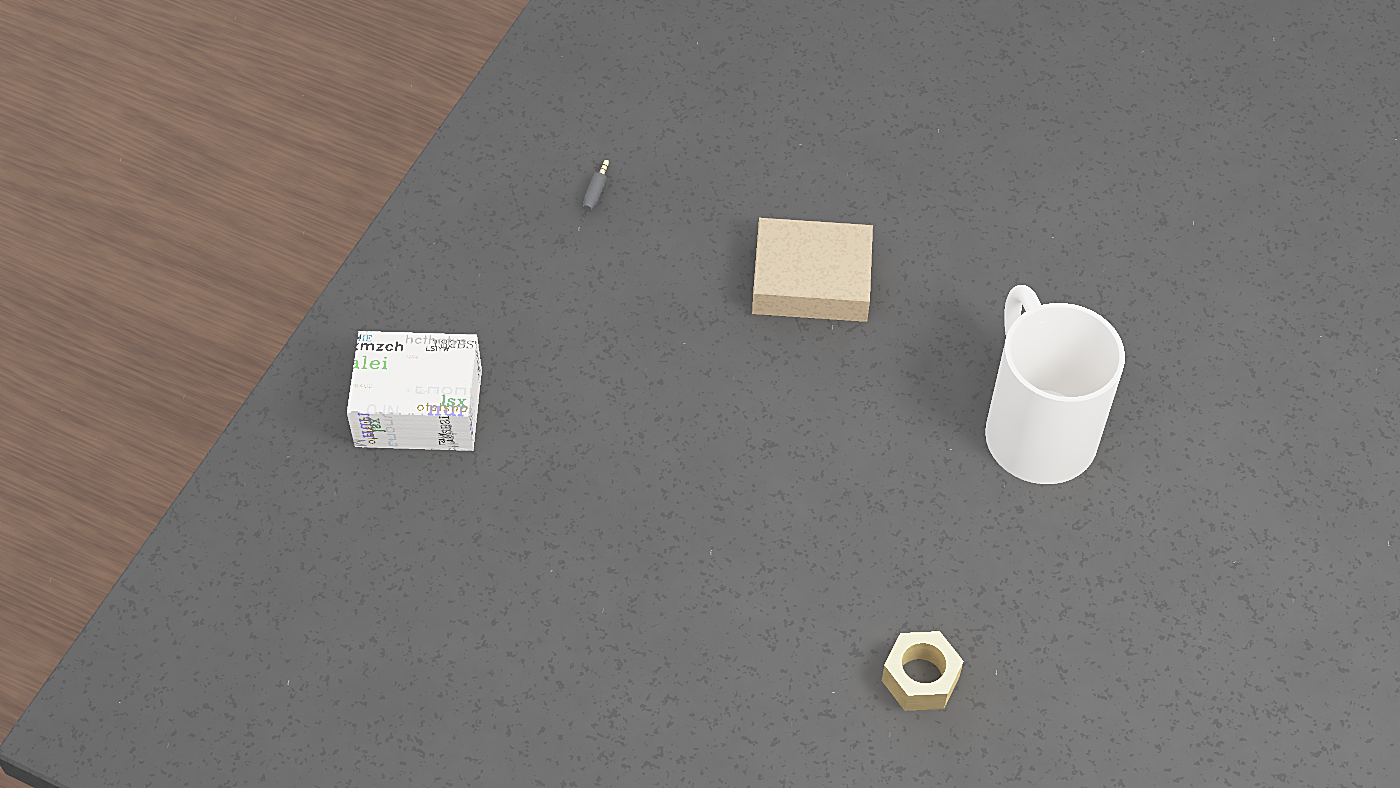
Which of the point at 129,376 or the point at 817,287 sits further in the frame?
the point at 129,376

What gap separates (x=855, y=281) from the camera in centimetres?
132.0

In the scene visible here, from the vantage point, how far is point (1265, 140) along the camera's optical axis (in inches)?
55.80

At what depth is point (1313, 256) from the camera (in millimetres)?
1364

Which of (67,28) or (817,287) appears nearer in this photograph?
(817,287)

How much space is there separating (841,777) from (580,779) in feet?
0.47

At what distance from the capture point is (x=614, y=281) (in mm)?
1347

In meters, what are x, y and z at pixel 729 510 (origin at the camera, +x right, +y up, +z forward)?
(0.018, -0.069, 1.256)

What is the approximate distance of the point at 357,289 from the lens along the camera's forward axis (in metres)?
1.34

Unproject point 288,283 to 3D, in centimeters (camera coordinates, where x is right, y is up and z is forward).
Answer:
(-44.5, 12.0, 228.2)

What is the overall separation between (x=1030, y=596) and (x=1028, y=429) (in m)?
0.10

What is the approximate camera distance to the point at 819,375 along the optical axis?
131.0cm

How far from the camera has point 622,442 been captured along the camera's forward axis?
128.1 cm

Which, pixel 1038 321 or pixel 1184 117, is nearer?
pixel 1038 321

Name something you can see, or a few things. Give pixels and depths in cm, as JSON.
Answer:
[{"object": "mug", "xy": [1058, 367], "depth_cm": 127.8}, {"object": "box", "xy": [415, 390], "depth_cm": 125.3}]

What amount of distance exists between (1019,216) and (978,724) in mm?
364

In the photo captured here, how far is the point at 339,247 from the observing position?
90.94 inches

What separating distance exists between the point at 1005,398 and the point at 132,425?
122.3 cm
